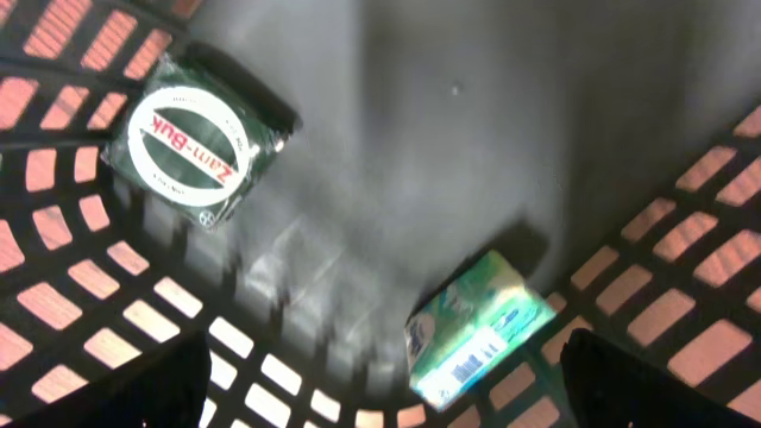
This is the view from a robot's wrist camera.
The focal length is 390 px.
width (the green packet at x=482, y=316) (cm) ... 4.9
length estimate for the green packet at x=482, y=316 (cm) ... 7.6
